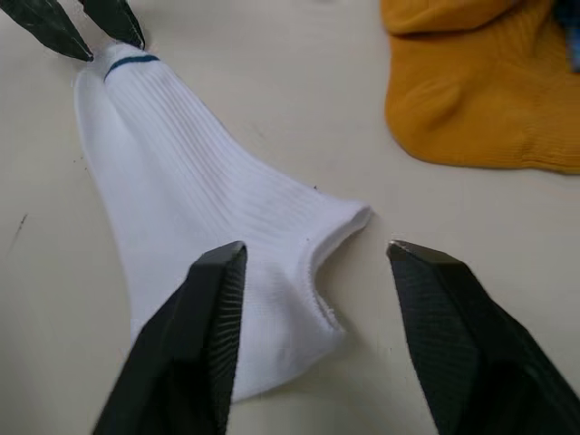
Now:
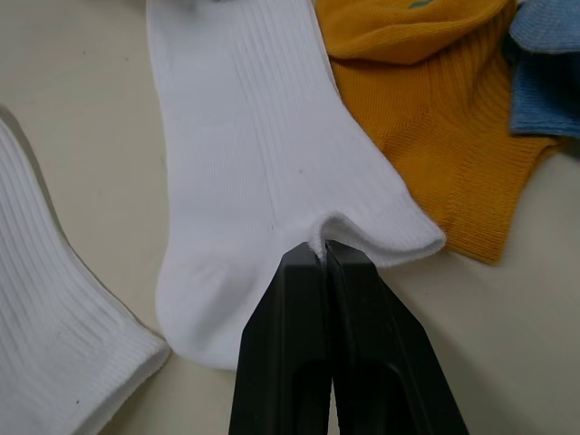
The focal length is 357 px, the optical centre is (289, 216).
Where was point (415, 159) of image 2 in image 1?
[491, 97]
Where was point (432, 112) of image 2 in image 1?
[501, 62]
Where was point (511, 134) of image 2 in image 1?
[575, 72]
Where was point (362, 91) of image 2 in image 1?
[432, 55]
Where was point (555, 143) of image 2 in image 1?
out of view
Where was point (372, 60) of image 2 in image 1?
[437, 32]
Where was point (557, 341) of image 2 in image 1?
out of view
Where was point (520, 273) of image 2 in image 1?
out of view
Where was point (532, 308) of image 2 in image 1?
out of view
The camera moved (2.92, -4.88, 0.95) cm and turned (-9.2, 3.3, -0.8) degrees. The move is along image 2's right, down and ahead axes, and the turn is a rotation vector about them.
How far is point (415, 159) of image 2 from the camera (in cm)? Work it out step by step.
Match in image 1: (491, 97)
Lens distortion: small
Without the rotation = (491, 97) rotated by (9.2, -3.3, 0.8) degrees = (479, 37)
Disparity in y = 37 − 159 = -122 px
Pixels from centre = 37 − 216 = -179 px
Depth = (focal length × move down − pixels from centre × move ahead) ÷ disparity = (357 × (-4.88) − (-179) × 0.95) ÷ (-122) = (-1742.16 − (-170.05)) ÷ (-122) = -1572.11 ÷ (-122) = 12.9 cm
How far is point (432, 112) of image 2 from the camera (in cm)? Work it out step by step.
Match in image 1: (501, 62)
Lens distortion: small
Without the rotation = (501, 62) rotated by (9.2, -3.3, 0.8) degrees = (493, -2)
Disparity in y = -2 − 112 = -114 px
Pixels from centre = -2 − 216 = -218 px
Depth = (focal length × move down − pixels from centre × move ahead) ÷ disparity = (357 × (-4.88) − (-218) × 0.95) ÷ (-114) = (-1742.16 − (-207.1)) ÷ (-114) = -1535.06 ÷ (-114) = 13.5 cm
